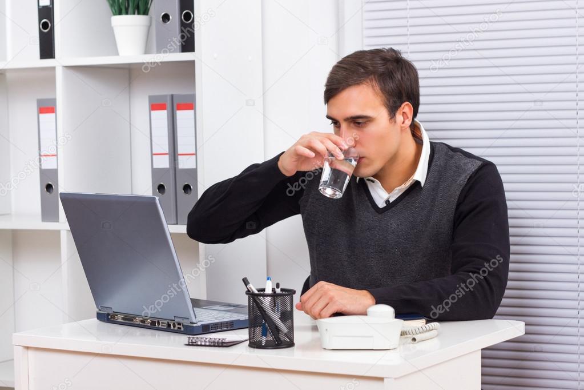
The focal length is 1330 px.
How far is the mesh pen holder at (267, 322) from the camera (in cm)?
250.9
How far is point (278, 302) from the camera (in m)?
2.502
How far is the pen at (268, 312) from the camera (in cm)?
250.2
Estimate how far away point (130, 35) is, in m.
4.582
